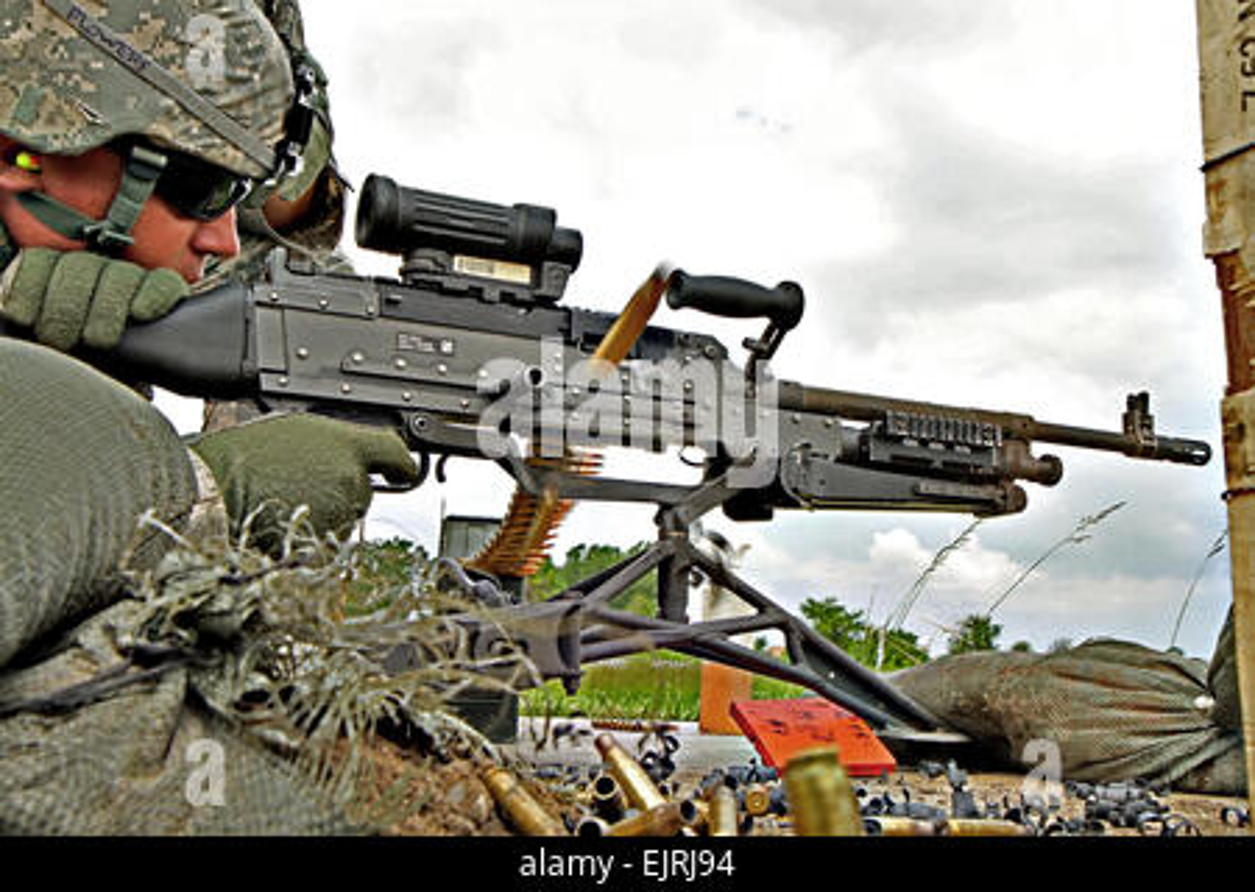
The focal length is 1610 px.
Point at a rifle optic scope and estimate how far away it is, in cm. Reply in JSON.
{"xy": [461, 227], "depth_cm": 141.5}
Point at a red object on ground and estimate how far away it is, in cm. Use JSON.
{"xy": [810, 734], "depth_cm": 135.6}
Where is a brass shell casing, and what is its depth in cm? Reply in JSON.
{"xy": [520, 804], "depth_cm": 86.3}
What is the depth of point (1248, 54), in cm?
94.2
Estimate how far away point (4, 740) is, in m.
0.78
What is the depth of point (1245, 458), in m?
0.93
